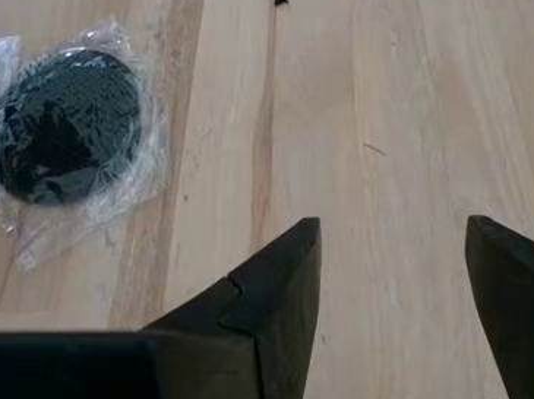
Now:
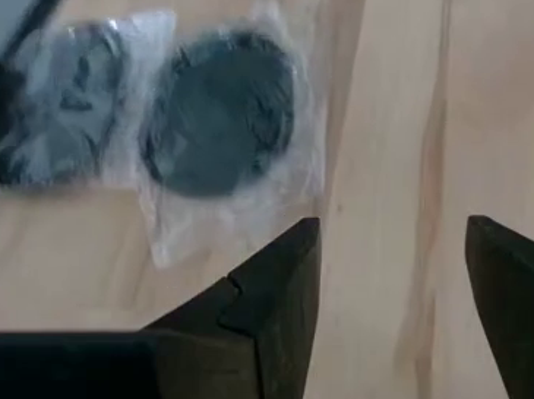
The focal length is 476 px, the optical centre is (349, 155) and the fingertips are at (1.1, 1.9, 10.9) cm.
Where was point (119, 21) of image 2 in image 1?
out of view
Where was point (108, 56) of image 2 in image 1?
out of view
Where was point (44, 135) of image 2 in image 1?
out of view
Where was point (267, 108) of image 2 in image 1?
[115, 120]
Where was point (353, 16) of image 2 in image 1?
[191, 31]
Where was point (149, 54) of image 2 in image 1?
out of view
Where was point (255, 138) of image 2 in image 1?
[106, 147]
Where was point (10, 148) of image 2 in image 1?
out of view
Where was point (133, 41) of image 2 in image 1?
out of view
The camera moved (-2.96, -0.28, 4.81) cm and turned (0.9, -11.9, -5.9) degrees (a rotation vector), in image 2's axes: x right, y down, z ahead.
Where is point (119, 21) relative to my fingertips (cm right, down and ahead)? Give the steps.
In image 1: out of view, so can't triangulate
Depth ≈ 25.5 cm
Right of the camera ≈ -12.5 cm
Down from the camera ≈ -7.3 cm
From the fingertips = (right, down, depth) − fingertips = (-12.5, -7.3, 25.5) − (1.1, 1.9, 10.9) = (-13.6, -9.2, 14.6) cm
Would the fingertips close on that exact spot? no
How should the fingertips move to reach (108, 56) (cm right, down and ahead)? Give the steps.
In image 1: out of view, so can't triangulate
Depth ≈ 23.8 cm
Right of the camera = (x − centre x) × depth ÷ focal length = (108 − 349) × 23.8 ÷ 476 = -12.1 cm
Down from the camera = (y − centre y) × depth ÷ focal length = (56 − 155) × 23.8 ÷ 476 = -5.0 cm
From the fingertips = (right, down, depth) − fingertips = (-12.1, -5.0, 23.8) − (1.1, 1.9, 10.9) = (-13.2, -6.9, 12.9) cm
Would the fingertips close on that exact spot? no
